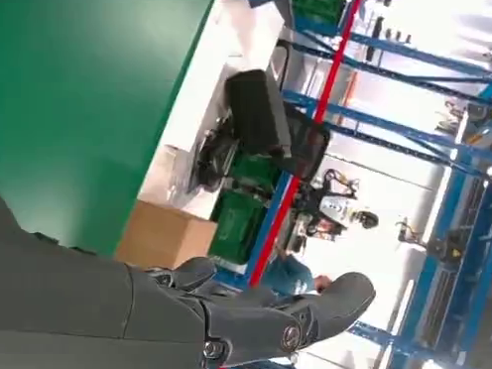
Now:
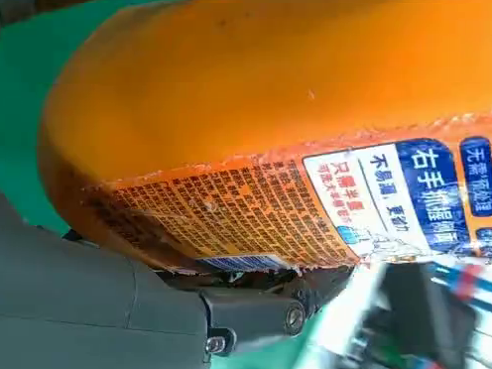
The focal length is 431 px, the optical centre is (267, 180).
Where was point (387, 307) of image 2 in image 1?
[236, 118]
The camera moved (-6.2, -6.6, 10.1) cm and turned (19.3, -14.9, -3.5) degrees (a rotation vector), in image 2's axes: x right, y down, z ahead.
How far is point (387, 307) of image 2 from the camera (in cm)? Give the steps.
In image 1: (236, 118)
Lens distortion: small
Corrected for the turn = (236, 118) rotated by (-19.3, 14.9, 3.5) degrees = (350, 267)
Parallax in y = 267 - 307 = -40 px
Pixels from centre = 267 - 180 = 87 px
Depth = (focal length * move down - pixels from centre * move ahead) / parallax = (431 * (-6.6) - 87 * 10.1) / (-40) = (-2844.6 - 878.7) / (-40) = -3723.3 / (-40) = 93.1 cm
